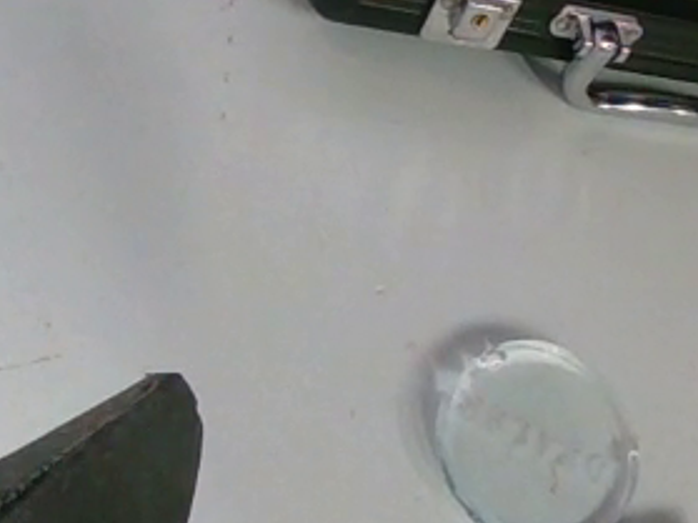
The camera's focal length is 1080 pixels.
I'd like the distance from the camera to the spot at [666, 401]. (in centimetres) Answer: 34.2cm
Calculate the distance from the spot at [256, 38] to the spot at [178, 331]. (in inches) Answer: 4.3in
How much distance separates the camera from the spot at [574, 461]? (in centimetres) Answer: 31.6cm
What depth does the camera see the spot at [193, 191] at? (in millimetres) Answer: 324mm
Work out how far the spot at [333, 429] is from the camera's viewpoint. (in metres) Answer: 0.301m
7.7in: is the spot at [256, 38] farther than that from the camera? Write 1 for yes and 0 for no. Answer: 1
